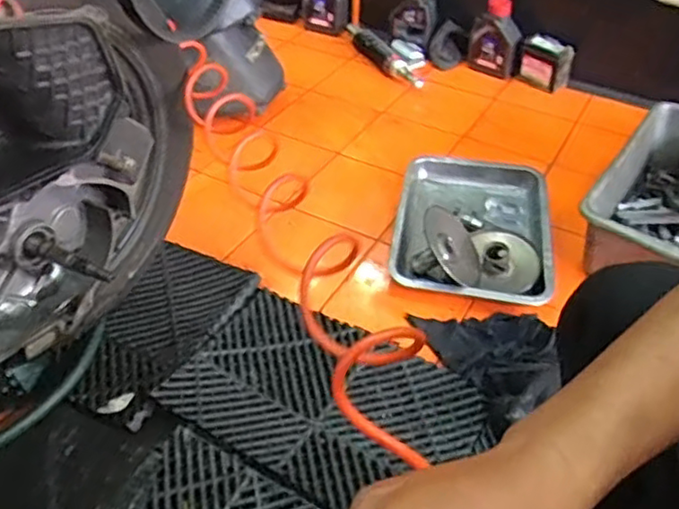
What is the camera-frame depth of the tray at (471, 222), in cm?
111.4
